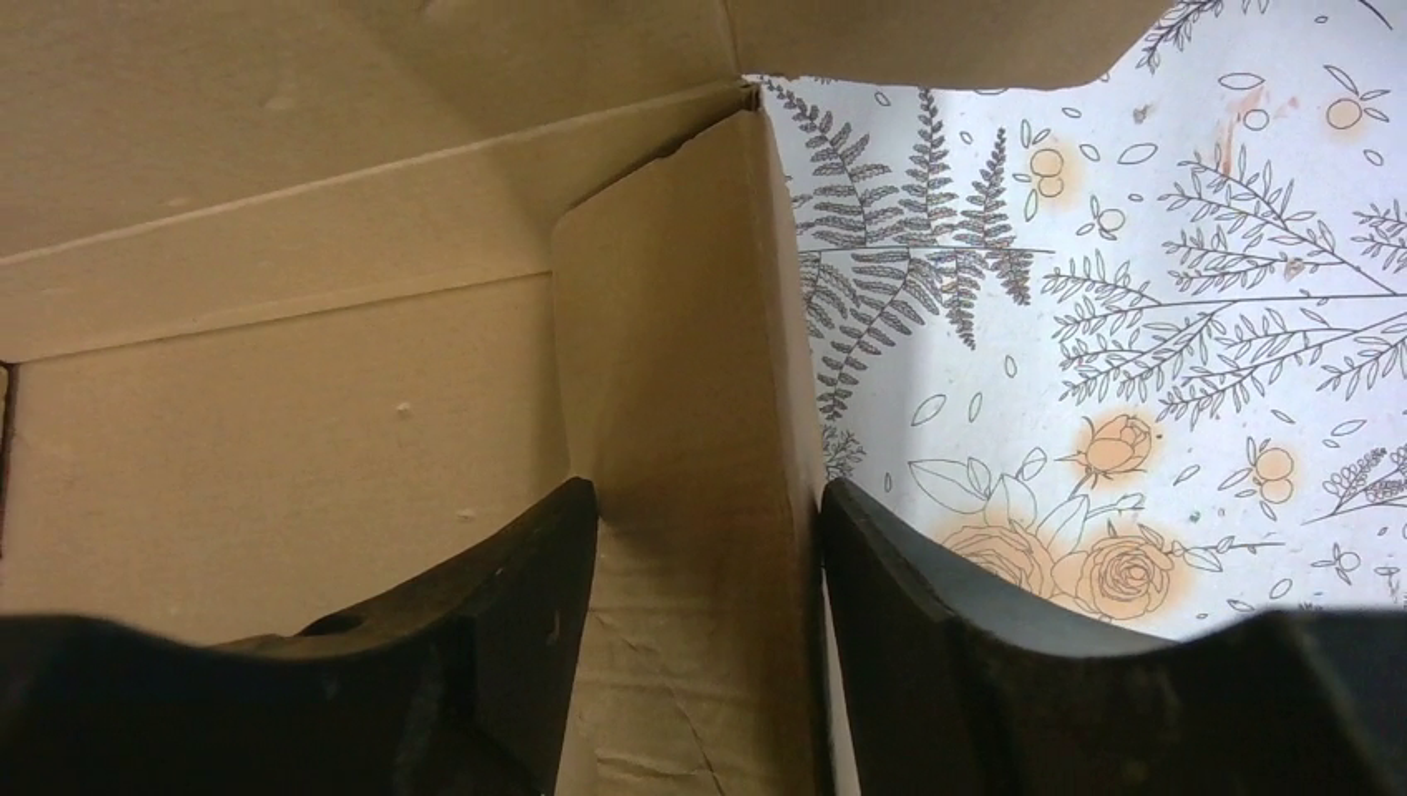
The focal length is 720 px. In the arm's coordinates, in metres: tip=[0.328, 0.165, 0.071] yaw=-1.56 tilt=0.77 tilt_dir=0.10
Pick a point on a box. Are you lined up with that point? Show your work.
Box: pixel (397, 247)
Going straight down, the gripper lands at: (706, 494)
Gap right in the picture ≈ -0.076 m
Gap up in the picture ≈ 0.054 m
Picture right, in the arm's axes = (cos(yaw), sin(yaw)) = (cos(-1.56), sin(-1.56)) = (0.011, -1.000)
Picture up, in the arm's axes = (-sin(yaw), cos(yaw)) = (1.000, 0.011)
Move = gap right · picture right + gap up · picture up = -0.076 · (0.011, -1.000) + 0.054 · (1.000, 0.011) = (0.053, 0.077) m
Goal = tip + move = (0.328, 0.165) + (0.053, 0.077) = (0.381, 0.242) m
Distance to move = √(0.053² + 0.077²) = 0.093 m
Lined up (within 0.02 m)? 0.093 ≥ 0.02, so no
